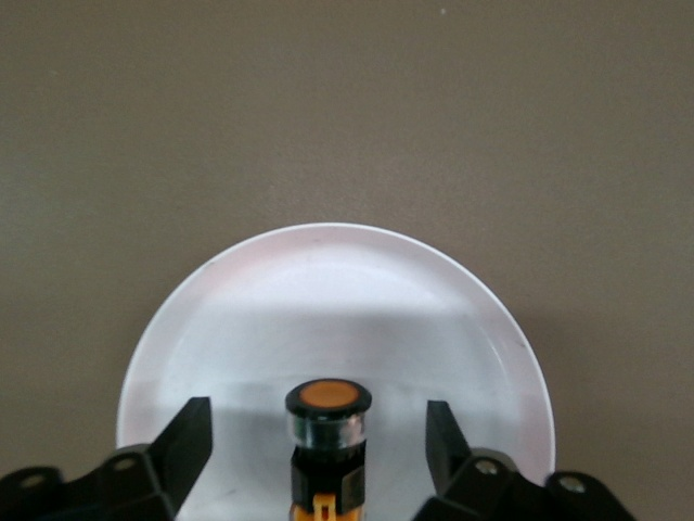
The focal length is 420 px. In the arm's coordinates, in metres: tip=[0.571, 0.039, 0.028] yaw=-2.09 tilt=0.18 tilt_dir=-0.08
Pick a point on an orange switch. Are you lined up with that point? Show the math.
Orange switch: pixel (328, 417)
Where the gripper would land: (322, 415)
Error right in the picture ≈ 0.003 m
Error up in the picture ≈ 0.001 m
Picture right, in the arm's axes = (cos(yaw), sin(yaw)) = (cos(-2.09), sin(-2.09)) = (-0.496, -0.868)
Picture up, in the arm's axes = (-sin(yaw), cos(yaw)) = (0.868, -0.496)
Move = error right × picture right + error up × picture up = 0.003 × (-0.496, -0.868) + 0.001 × (0.868, -0.496) = (-0.001, -0.003) m
Goal = tip + move = (0.571, 0.039) + (-0.001, -0.003) = (0.570, 0.036) m
Length of the move = √((-0.001)² + (-0.003)²) = 0.003 m
Lined up (within 0.02 m)? 0.003 < 0.02, so yes
